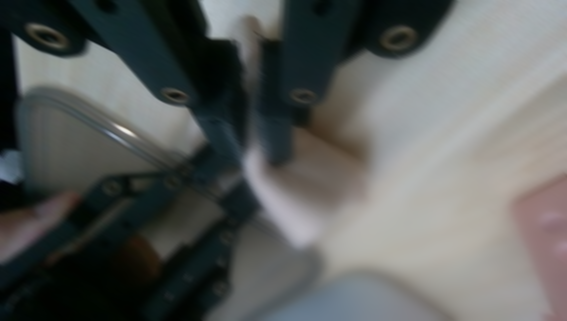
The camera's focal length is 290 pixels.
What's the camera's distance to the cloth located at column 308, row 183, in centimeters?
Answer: 10.0 cm.
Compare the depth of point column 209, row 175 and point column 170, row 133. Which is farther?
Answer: Point column 170, row 133.
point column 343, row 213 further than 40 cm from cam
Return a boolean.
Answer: False
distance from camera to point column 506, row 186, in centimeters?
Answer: 14.0 cm.
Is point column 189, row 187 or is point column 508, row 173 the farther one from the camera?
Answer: Point column 189, row 187.
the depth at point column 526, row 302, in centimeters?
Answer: 18.3 cm.
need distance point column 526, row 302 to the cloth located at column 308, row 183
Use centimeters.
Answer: 18.6 cm.
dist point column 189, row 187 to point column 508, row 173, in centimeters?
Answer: 18.3 cm.
